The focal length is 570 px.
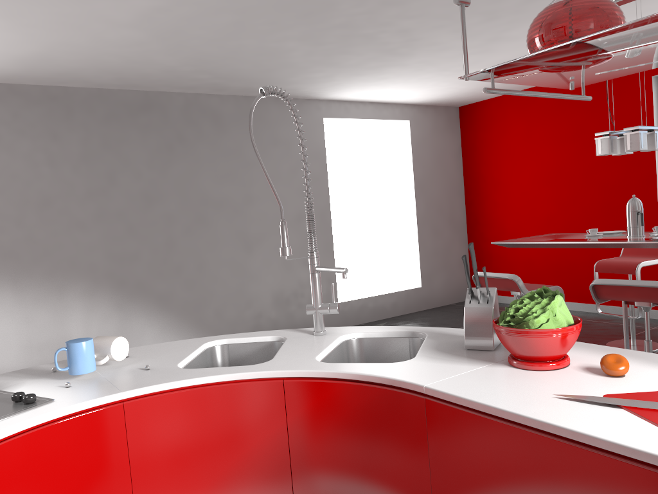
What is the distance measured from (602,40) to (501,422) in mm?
812

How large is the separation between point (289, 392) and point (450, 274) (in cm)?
611

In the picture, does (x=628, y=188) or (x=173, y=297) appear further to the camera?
(x=628, y=188)

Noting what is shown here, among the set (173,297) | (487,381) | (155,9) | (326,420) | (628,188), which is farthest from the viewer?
(628,188)

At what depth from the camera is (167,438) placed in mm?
1656

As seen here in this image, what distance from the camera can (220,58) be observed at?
4.44 metres

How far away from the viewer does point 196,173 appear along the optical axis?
18.3ft

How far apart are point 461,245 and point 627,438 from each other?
6734 millimetres

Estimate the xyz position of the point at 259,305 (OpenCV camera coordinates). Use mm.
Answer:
(-723, 615, 5964)

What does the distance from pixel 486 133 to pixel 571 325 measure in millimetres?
6163

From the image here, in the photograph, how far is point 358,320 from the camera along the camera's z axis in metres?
6.69

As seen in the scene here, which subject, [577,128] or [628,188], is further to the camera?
[577,128]

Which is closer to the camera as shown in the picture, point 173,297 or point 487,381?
point 487,381

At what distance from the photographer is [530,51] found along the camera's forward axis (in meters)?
1.34

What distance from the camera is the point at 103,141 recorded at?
509 centimetres

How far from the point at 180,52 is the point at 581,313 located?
4.92 metres

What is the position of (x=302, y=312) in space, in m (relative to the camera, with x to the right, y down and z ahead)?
(-0.29, 0.72, 6.26)

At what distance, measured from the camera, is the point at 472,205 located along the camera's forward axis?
7.59 meters

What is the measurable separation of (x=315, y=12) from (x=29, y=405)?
2912 millimetres

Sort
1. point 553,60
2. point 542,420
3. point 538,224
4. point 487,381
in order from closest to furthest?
point 542,420 < point 553,60 < point 487,381 < point 538,224

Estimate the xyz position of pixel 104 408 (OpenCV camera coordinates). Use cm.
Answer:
(-62, 44, 157)

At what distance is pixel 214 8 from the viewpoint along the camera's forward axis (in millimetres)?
3392

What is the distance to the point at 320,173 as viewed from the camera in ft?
20.9
